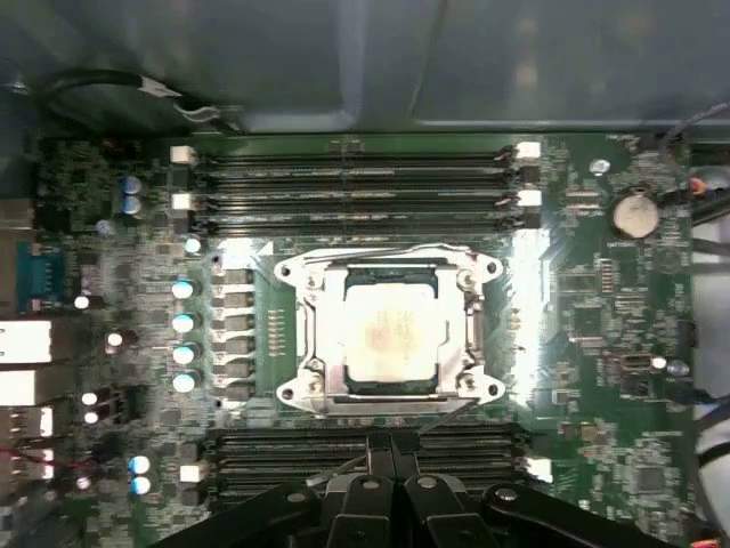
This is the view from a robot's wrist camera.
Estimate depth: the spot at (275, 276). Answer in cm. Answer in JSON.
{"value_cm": 20.7}
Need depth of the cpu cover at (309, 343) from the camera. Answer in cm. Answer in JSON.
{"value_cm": 20.3}
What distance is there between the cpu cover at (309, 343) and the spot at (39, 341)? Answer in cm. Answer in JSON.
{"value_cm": 10.7}
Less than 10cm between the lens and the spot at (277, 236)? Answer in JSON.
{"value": false}
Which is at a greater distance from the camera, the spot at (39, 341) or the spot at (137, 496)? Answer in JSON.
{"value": "spot at (137, 496)"}
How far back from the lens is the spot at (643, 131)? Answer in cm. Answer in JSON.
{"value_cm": 20.9}
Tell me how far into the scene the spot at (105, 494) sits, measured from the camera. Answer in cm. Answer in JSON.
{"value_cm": 20.5}
